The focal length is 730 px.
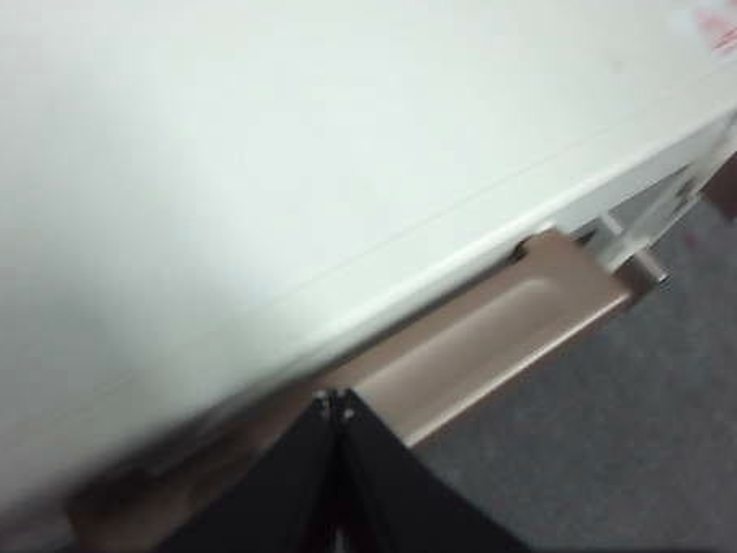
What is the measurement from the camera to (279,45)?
18.9cm

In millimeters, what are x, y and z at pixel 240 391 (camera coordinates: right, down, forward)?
(-25, 23, 144)

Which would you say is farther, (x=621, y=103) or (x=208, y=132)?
(x=621, y=103)

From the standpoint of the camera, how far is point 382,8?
0.205 m

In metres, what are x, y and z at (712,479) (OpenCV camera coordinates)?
(0.178, 0.105, 0.390)

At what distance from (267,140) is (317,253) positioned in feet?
0.108

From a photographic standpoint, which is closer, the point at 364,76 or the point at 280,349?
the point at 280,349

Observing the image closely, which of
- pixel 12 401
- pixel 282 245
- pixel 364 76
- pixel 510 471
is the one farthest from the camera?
pixel 510 471

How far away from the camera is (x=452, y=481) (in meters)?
0.354

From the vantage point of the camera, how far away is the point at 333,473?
0.110 meters

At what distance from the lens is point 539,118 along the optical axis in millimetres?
196

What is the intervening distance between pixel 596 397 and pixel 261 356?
29.3 centimetres

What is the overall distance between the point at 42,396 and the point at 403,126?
0.344 ft

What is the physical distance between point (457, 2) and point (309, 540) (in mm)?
169

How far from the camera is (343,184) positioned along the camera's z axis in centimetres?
17.2

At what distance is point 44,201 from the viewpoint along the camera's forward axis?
15.3 cm

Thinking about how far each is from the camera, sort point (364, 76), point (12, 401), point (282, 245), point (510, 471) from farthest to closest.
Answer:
point (510, 471) > point (364, 76) > point (282, 245) > point (12, 401)

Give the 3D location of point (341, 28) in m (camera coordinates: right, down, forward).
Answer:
(-0.007, -0.068, 0.198)

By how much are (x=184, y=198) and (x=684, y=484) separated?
32.6 cm

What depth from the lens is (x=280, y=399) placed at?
155mm

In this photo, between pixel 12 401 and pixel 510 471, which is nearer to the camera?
pixel 12 401

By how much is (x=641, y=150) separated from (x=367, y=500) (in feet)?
0.471

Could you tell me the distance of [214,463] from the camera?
0.473 ft
